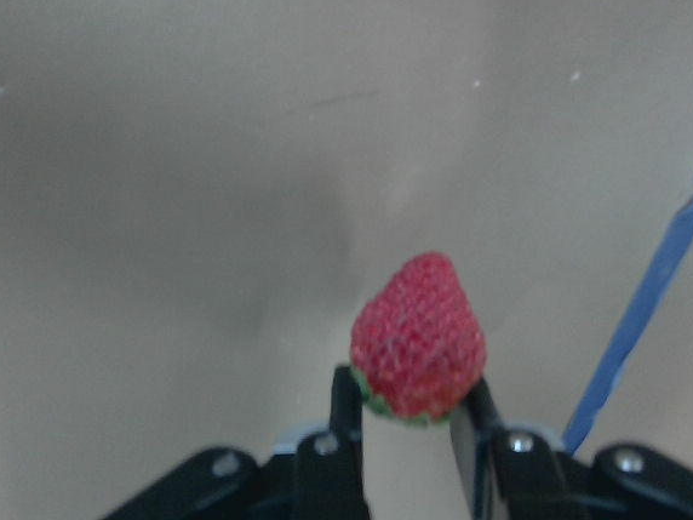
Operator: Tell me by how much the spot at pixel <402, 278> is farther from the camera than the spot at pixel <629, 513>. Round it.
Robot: 5cm
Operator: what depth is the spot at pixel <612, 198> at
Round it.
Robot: 16cm
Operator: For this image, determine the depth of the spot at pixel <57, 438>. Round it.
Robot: 19cm
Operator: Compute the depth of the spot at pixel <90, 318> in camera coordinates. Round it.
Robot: 17cm
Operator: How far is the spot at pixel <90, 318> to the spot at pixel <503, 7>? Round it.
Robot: 14cm
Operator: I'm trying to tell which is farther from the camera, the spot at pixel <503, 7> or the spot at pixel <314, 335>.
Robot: The spot at pixel <314, 335>
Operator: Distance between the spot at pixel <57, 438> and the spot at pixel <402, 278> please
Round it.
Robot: 13cm
